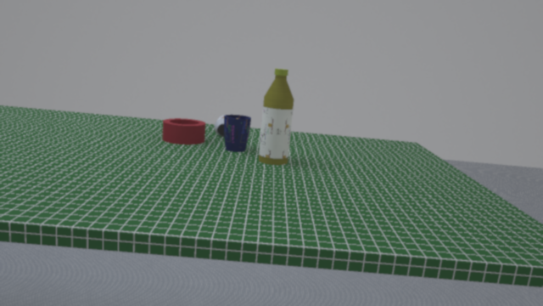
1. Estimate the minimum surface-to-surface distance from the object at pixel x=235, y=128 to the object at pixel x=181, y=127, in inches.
2.7
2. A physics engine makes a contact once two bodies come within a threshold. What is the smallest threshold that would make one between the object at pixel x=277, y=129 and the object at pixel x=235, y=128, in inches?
2.3
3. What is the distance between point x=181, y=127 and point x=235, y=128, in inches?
5.6
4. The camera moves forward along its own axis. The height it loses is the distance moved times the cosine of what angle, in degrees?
77
